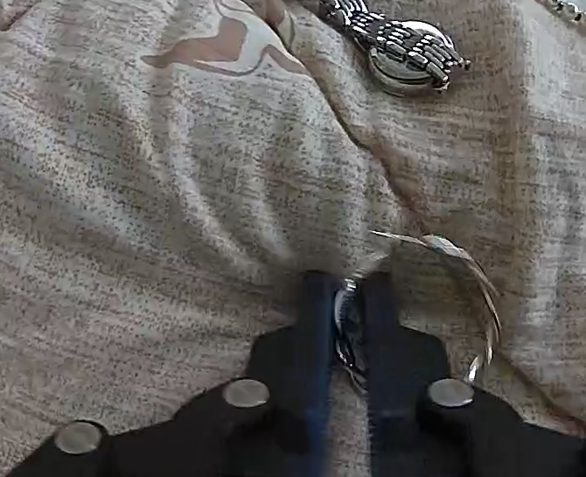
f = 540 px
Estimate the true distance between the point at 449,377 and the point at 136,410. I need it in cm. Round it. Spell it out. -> Six centimetres.
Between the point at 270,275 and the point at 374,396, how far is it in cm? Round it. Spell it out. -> Four centimetres.
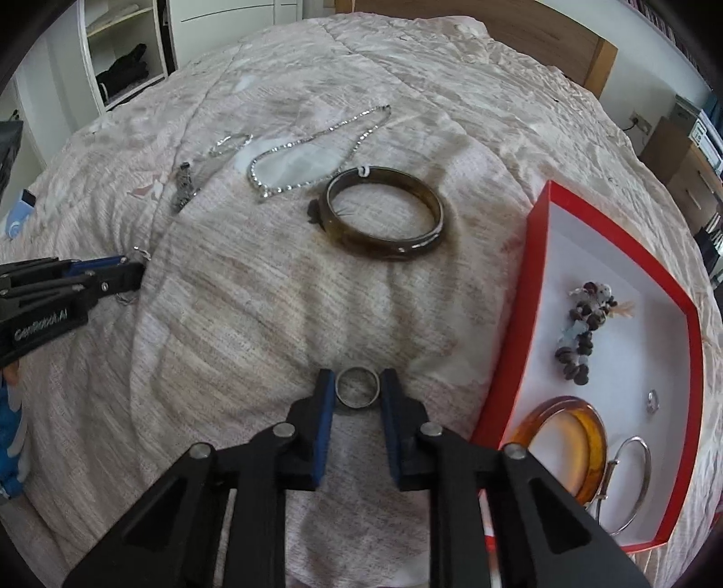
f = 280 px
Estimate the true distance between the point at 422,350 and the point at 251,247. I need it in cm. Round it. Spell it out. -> Ten centimetres.
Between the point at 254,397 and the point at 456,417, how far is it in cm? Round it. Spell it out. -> Eight centimetres.
